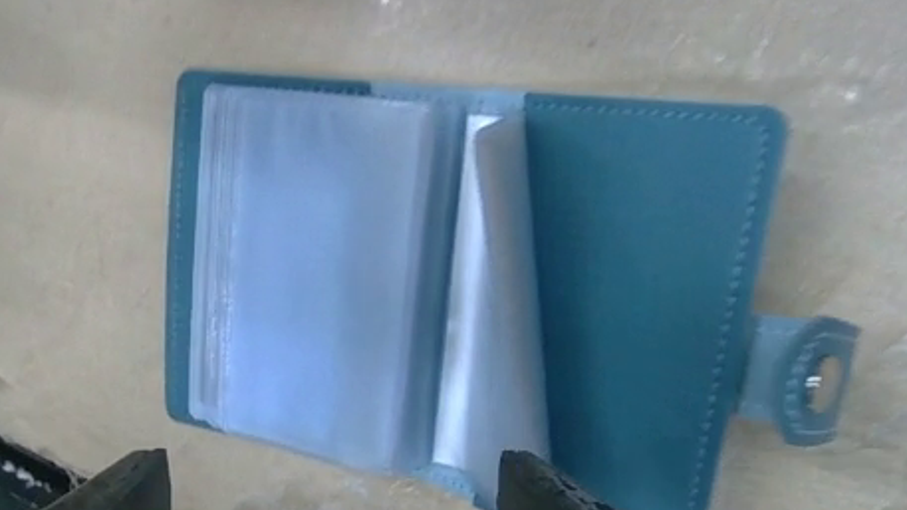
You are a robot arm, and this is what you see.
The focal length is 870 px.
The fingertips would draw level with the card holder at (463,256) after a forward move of 73 mm.
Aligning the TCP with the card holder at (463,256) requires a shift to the right.
